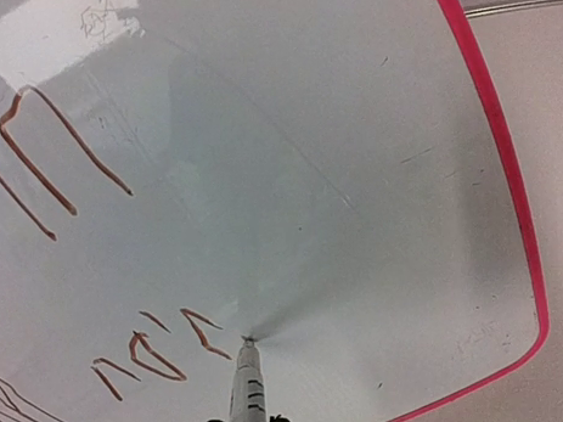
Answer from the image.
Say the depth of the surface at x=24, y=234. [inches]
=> 5.2 in
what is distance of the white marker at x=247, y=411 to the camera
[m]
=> 0.098 m
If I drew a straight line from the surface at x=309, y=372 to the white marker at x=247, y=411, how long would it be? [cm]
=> 8.6 cm
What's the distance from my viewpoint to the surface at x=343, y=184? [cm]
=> 12.9 cm
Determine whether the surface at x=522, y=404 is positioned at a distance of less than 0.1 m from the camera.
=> No
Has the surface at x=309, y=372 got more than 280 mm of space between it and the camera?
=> No
